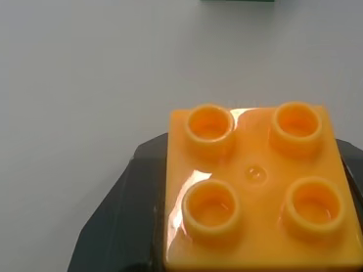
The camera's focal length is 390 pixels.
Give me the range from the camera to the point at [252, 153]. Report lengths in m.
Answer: approximately 0.07 m
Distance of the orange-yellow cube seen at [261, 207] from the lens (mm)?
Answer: approximately 65 mm
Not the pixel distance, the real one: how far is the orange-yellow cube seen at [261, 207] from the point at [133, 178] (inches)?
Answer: approximately 1 in
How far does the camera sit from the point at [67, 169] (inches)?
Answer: approximately 4 in
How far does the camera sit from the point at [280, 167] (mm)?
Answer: approximately 70 mm
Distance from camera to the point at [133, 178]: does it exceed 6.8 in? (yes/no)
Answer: no
